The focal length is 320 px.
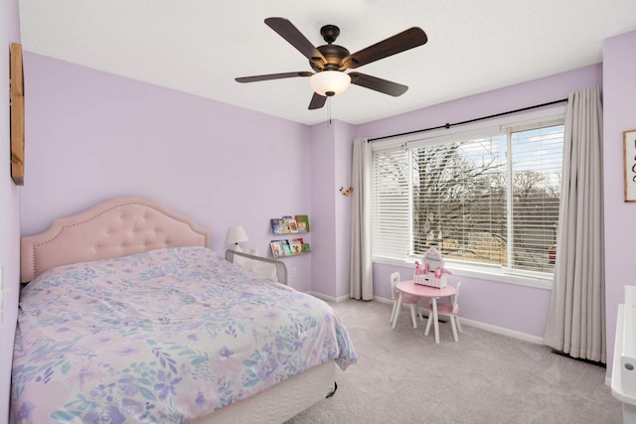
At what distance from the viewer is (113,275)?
2.43m

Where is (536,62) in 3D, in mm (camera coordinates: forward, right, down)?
(2578, 1771, -1218)

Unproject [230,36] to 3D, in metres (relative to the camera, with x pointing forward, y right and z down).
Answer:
(2.20, -0.61, -1.22)

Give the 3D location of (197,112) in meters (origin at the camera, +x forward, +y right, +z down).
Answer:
(3.36, -1.28, -1.05)

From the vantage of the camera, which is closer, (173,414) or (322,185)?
(173,414)

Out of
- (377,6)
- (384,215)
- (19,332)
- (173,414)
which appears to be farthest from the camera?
(384,215)

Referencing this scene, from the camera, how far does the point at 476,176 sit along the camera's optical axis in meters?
3.39

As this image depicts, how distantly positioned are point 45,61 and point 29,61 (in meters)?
0.10

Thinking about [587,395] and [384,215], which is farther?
[384,215]

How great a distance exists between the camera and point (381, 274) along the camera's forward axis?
4.22 meters

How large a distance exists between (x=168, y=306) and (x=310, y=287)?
2.67 m

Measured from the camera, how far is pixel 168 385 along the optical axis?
4.36 feet

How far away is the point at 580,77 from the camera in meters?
2.69

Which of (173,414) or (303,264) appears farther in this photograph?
(303,264)

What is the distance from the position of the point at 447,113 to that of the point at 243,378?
3289 millimetres

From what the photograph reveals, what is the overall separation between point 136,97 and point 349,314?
10.3 feet

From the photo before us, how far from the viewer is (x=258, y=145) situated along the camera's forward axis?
12.8ft

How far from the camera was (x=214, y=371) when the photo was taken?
1.47 m

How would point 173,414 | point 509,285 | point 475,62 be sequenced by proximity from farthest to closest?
point 509,285 → point 475,62 → point 173,414

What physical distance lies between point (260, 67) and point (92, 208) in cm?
183

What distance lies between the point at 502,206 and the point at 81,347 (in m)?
3.47

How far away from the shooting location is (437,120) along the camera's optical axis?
11.9ft

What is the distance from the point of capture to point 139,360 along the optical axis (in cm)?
133
